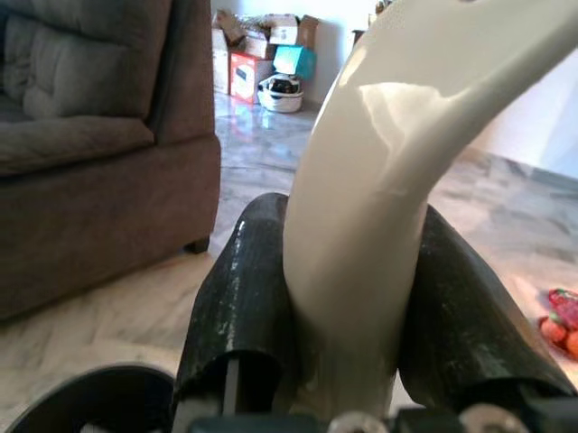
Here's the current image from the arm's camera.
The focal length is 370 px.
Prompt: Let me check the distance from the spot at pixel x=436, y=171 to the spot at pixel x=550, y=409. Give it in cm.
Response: Around 4.6cm.

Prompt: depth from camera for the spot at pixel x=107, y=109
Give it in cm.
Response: Around 89.5cm.

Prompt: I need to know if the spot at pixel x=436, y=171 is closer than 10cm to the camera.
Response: Yes.

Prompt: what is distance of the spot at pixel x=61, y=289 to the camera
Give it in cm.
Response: Around 94.6cm.

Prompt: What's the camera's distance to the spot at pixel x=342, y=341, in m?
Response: Around 0.061m.

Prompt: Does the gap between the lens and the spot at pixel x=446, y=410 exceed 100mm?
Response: No.

